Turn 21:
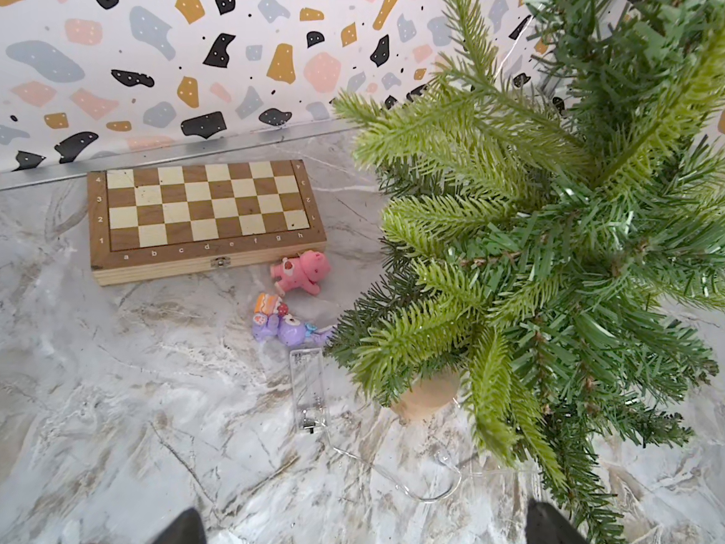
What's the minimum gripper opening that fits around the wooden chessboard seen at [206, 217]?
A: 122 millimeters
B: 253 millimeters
A

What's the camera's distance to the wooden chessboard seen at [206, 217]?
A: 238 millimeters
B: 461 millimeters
B

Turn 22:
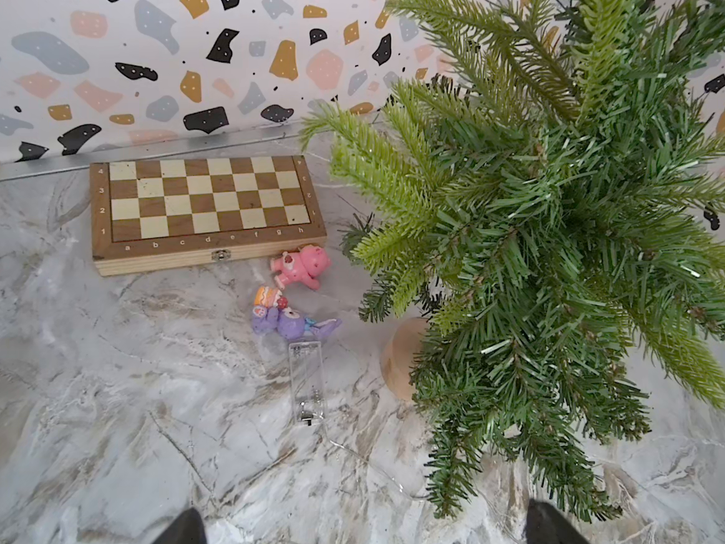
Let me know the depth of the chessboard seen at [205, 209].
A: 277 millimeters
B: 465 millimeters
B

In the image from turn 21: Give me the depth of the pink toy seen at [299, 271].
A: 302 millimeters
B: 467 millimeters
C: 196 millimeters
B

